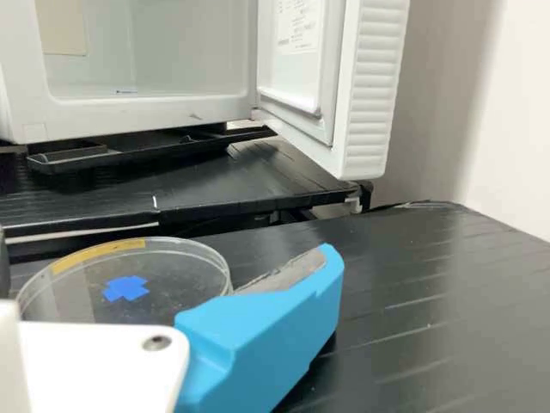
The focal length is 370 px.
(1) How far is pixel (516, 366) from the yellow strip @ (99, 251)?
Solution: 202 mm
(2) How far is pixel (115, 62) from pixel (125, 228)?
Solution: 461 mm
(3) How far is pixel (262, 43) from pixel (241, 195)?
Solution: 251 mm
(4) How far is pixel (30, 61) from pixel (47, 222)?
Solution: 147 mm
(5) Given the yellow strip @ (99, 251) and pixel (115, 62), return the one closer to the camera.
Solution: Pretty sure it's the yellow strip @ (99, 251).
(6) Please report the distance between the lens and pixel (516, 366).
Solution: About 146 mm.
